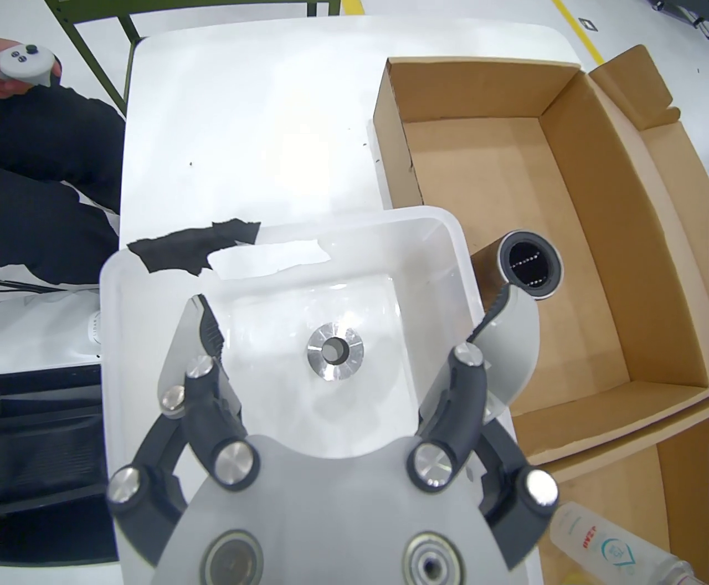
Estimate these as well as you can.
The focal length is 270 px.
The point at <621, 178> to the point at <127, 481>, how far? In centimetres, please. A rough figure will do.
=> roughly 38 centimetres
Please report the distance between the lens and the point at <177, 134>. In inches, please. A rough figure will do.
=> roughly 10 inches
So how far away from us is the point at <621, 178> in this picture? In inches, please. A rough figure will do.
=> roughly 9 inches
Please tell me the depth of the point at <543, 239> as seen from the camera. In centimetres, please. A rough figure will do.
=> roughly 18 centimetres
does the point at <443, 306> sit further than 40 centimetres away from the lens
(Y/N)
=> N
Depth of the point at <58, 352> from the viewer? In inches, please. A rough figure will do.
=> roughly 16 inches
